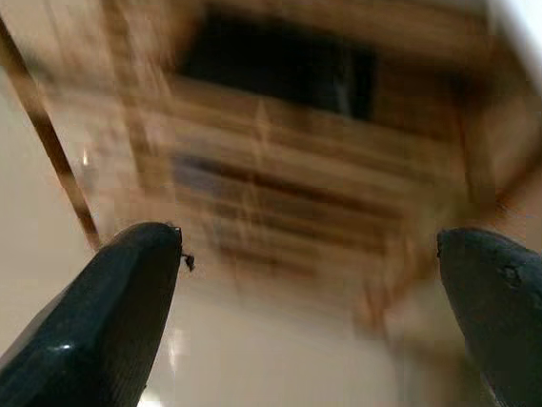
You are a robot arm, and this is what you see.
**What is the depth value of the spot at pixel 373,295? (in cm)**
Around 82 cm.

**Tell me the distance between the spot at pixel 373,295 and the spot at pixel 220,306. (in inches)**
They're about 13 in apart.

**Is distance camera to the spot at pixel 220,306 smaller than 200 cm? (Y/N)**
Y

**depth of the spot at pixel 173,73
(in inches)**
Roughly 19 in from the viewpoint.

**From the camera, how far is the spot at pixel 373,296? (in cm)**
Maybe 82 cm.

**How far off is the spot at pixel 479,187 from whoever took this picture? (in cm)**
Depth: 47 cm.

